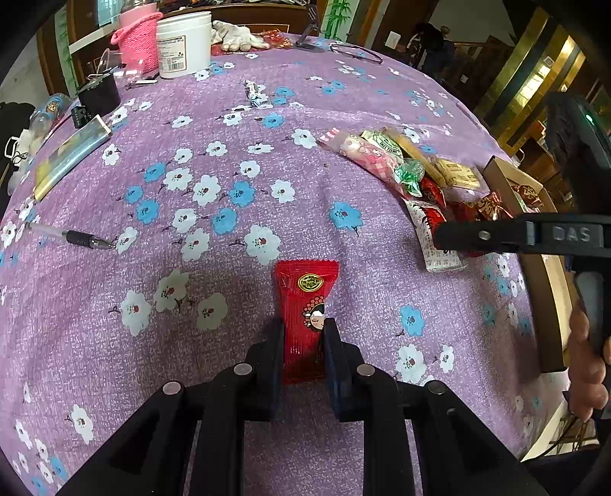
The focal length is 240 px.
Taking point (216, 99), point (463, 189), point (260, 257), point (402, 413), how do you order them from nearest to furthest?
point (402, 413) → point (260, 257) → point (216, 99) → point (463, 189)

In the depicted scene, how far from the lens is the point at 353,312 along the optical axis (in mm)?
138

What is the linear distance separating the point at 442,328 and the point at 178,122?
0.977 ft

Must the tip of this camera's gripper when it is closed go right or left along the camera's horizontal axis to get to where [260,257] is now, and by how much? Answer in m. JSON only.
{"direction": "left", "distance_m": 0.025}

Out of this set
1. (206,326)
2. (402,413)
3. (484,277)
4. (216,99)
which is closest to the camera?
(402,413)

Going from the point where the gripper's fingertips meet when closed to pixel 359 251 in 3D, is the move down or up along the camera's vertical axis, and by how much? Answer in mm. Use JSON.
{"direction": "up", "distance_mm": 42}

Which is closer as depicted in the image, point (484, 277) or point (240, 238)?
point (240, 238)

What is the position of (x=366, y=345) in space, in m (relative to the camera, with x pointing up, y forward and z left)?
(-0.049, 0.130, -0.038)

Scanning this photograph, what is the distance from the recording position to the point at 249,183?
0.163 m

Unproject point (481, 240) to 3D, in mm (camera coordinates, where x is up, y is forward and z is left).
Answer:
(13, 109, -107)

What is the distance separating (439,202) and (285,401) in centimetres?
19.2

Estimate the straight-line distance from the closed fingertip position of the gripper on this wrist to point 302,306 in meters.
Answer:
0.019

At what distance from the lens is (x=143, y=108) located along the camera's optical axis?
18.5 cm

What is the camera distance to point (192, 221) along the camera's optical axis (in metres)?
0.143

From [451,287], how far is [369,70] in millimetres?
465

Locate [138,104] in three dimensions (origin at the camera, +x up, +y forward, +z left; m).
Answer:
(0.198, 0.188, 0.204)

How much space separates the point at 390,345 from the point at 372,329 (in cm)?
1.7

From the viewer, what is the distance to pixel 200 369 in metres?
0.109

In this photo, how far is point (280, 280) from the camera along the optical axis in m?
0.127

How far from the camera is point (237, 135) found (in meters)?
0.183

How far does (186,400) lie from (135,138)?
23.5cm

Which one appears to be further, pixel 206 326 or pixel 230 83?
pixel 230 83

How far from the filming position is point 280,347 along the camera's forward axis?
0.305 ft

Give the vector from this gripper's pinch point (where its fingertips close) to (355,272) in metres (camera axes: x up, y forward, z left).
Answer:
(0.028, 0.019, -0.035)

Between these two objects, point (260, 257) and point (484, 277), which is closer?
point (260, 257)

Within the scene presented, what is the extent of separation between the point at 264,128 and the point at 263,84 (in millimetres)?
111

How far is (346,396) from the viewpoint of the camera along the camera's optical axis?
0.229ft
